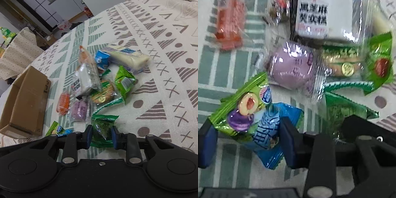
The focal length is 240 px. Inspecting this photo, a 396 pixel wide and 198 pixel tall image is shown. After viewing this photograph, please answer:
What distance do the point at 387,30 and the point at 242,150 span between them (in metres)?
0.20

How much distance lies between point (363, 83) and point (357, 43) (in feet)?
0.14

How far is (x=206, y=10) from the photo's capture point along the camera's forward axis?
204 mm

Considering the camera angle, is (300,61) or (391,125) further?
(391,125)

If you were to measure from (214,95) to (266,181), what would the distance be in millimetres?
82

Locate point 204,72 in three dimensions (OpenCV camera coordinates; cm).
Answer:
(-7.6, -2.1, 18.8)

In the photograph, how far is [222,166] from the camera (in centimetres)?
17.8

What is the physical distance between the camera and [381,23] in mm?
264

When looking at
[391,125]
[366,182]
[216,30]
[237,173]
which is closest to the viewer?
[366,182]

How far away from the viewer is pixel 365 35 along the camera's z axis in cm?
22.1

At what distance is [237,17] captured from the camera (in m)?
0.20

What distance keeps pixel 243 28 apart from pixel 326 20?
7.6cm

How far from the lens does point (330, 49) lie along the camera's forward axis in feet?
0.74

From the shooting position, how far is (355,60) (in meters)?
0.23

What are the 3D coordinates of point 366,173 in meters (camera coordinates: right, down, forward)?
(0.025, 0.026, 0.080)

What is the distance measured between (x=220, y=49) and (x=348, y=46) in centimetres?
12.3

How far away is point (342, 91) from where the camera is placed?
23.8 cm

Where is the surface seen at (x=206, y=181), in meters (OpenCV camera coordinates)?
(-0.066, 0.065, 0.170)

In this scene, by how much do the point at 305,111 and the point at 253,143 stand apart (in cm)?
8.6

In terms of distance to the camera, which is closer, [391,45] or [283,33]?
[283,33]

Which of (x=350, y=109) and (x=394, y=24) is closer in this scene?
(x=350, y=109)

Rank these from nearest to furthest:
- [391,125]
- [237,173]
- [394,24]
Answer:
[237,173] < [391,125] < [394,24]

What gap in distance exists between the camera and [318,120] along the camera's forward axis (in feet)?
0.72
